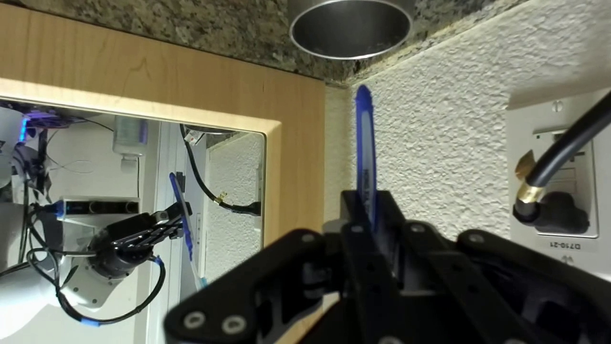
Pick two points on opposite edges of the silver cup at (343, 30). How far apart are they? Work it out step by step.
Real size ~ 8.4 cm
Endpoints: (289, 30), (412, 30)
Size in pixels = 412 - 289 = 123 px
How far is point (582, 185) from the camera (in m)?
0.215
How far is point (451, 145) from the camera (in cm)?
30.0
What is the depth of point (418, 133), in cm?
33.2
